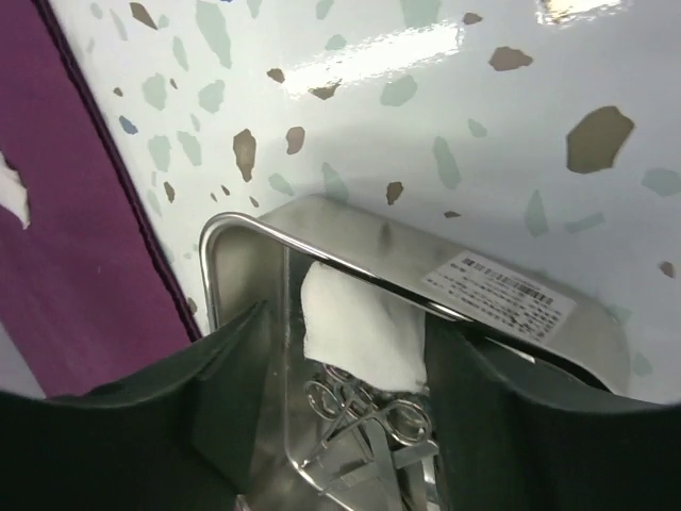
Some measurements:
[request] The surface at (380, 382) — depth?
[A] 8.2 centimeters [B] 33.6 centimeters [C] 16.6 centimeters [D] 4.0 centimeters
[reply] C
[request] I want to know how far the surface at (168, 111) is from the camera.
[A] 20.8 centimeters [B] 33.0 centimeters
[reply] A
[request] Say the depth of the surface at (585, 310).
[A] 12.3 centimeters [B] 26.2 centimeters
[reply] A
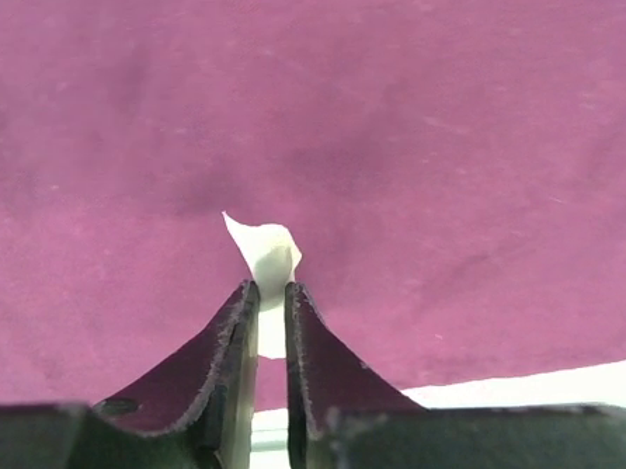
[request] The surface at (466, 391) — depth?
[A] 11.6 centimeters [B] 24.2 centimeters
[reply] B
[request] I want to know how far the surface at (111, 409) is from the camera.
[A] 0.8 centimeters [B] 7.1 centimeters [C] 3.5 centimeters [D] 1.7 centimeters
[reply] B
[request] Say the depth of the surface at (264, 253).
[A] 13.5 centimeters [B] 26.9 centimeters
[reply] A
